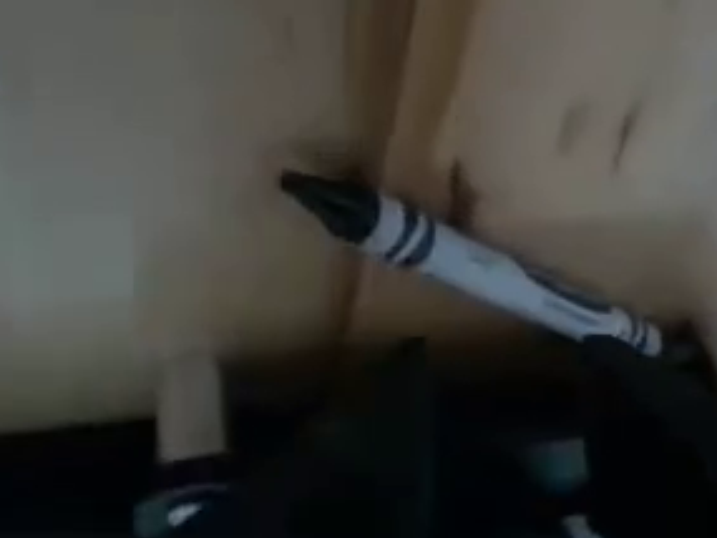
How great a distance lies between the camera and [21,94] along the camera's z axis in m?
0.085

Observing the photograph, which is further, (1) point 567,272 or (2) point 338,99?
(1) point 567,272

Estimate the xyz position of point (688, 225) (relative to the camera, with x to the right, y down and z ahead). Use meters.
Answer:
(0.052, -0.007, 0.125)

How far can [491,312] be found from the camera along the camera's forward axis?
13.6 cm

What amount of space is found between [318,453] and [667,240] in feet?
0.258

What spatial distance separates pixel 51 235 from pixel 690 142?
0.084 meters

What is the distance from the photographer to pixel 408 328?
13.5cm

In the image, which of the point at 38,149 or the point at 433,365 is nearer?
the point at 38,149

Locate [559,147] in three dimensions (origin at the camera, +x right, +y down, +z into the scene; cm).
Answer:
(2.6, -1.6, 10.5)

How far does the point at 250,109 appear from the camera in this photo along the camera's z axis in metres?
0.092

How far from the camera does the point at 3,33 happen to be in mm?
79

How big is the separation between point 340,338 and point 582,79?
0.060 m

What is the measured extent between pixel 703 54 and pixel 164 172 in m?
0.066

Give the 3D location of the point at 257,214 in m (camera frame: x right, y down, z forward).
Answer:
(-0.013, -0.007, 0.107)

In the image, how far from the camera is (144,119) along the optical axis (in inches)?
3.57

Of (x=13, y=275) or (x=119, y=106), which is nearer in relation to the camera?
(x=119, y=106)

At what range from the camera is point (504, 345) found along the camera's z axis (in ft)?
0.474

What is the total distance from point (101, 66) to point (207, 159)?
0.017 metres

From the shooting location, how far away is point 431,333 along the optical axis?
0.138m

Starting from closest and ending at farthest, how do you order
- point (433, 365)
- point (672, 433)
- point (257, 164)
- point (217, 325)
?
1. point (672, 433)
2. point (257, 164)
3. point (217, 325)
4. point (433, 365)

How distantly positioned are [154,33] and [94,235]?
0.033m

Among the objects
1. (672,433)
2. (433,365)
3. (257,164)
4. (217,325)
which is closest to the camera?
(672,433)

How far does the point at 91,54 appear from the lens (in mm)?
83
